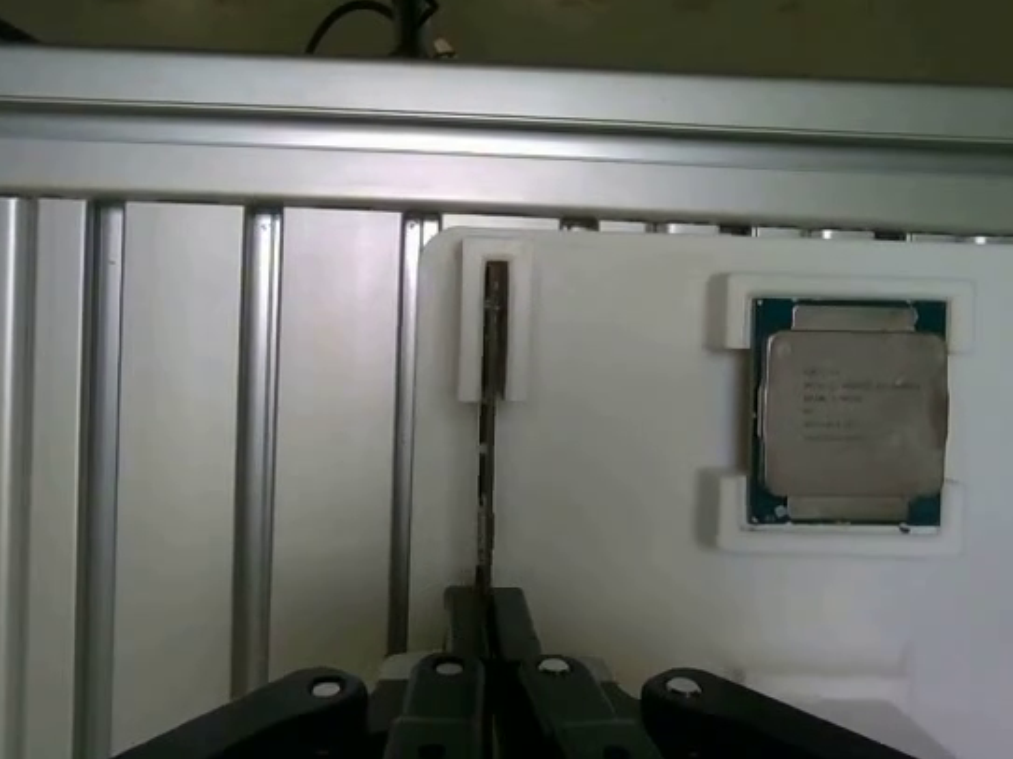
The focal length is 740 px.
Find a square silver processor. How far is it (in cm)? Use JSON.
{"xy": [853, 401], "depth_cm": 16.4}
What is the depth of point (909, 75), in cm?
104.5
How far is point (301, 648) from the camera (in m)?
0.184
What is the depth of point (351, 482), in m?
0.184
